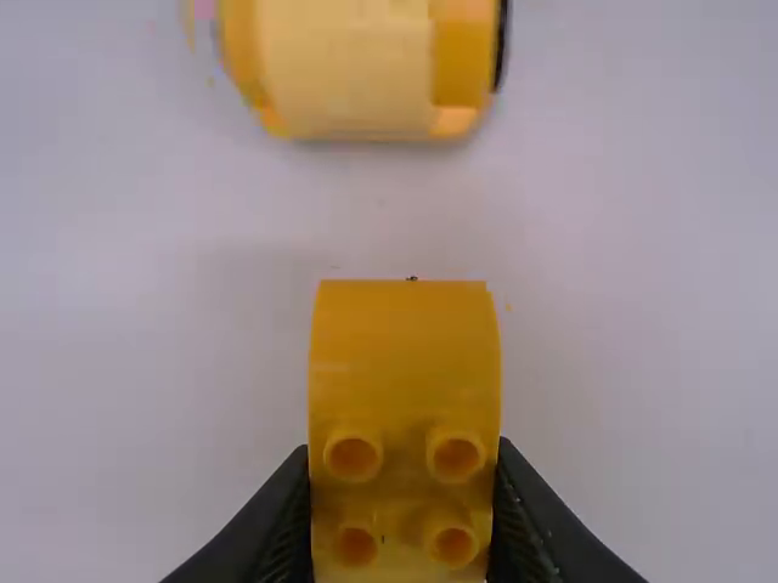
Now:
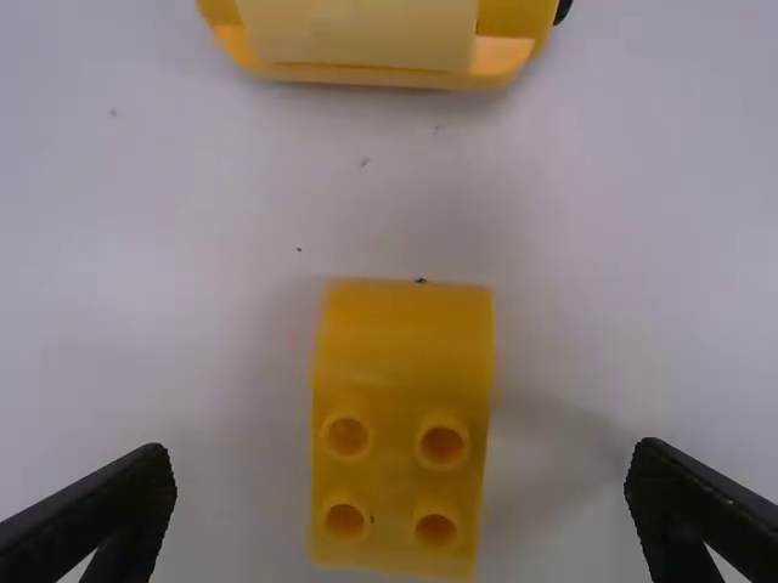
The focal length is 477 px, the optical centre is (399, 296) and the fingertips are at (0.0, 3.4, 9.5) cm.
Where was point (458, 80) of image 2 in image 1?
[427, 137]
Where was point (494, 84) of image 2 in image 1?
[456, 140]
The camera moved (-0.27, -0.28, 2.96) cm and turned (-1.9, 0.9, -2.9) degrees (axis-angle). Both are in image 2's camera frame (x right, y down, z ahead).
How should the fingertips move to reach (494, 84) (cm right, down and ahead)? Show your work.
In image 1: (456, 140)
Lens distortion: small
Corrected for the turn = (456, 140) rotated by (1.9, -0.9, 2.9) degrees = (457, 126)
Shift in y = 126 - 84 = 42 px
Pixels from centre = 126 - 296 = -170 px
Depth = (focal length * move down - pixels from centre * move ahead) / shift = (477 * (-0.28) - (-170) * 2.96) / 42 = (-133.56 - (-503.2)) / 42 = 369.64 / 42 = 8.8 cm
Right of the camera = (x - centre x) * depth / focal length = (494 - 399) * 8.8 / 477 = 1.8 cm
Down from the camera = (y - centre y) * depth / focal length = (84 - 296) * 8.8 / 477 = -3.9 cm
From the fingertips = (right, down, depth) - fingertips = (1.8, -3.9, 8.8) - (0.0, 3.4, 9.5) = (1.8, -7.3, -0.7) cm
Between the fingers? no
